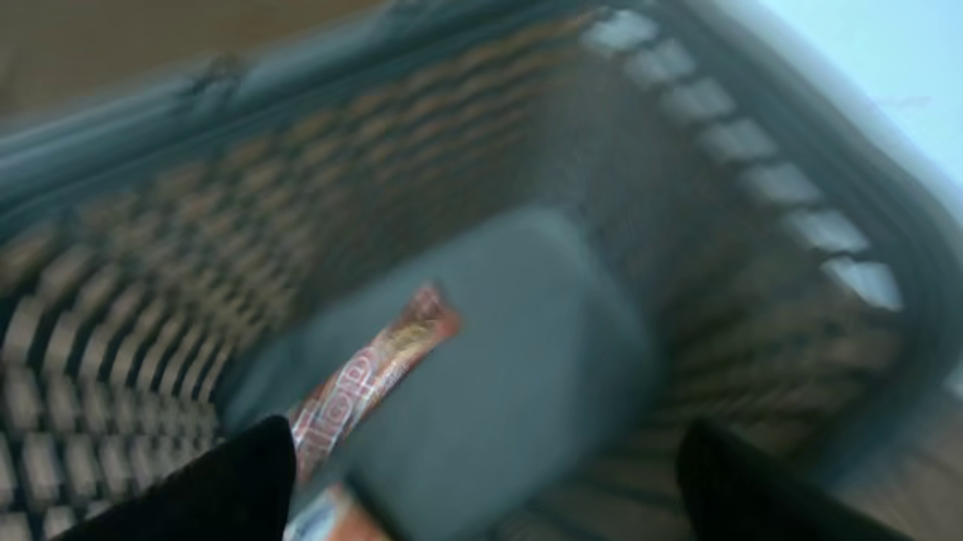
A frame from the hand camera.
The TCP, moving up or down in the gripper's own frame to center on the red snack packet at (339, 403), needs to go 203 mm down.
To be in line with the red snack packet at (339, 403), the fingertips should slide 120 mm to the left.
